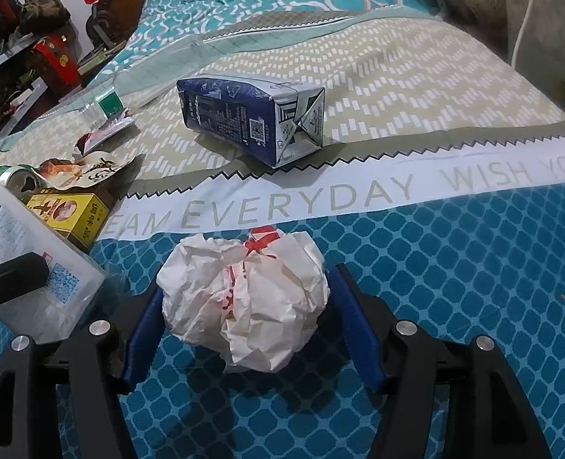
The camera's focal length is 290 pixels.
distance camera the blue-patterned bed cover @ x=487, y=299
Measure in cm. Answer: That's 10.6 cm.
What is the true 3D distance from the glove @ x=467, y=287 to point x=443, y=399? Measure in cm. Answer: I don't see the glove anywhere in the frame.
